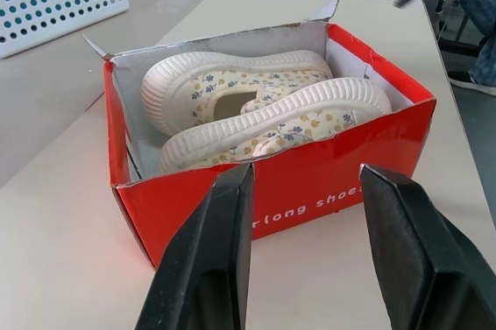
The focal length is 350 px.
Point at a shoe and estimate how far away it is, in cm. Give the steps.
Position in the image: (191, 89)
Endpoints: (143, 104), (313, 52)
Apparent size = √((313 − 143)² + (104 − 52)²) = 178 px
Physical size ≈ 13.8 cm
Distance = focal length × physical size ÷ apparent size = 350 × 13.8 ÷ 178 = 27.1 cm
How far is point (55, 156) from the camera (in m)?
0.277
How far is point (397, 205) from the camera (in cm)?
7.5
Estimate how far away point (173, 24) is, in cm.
50.2
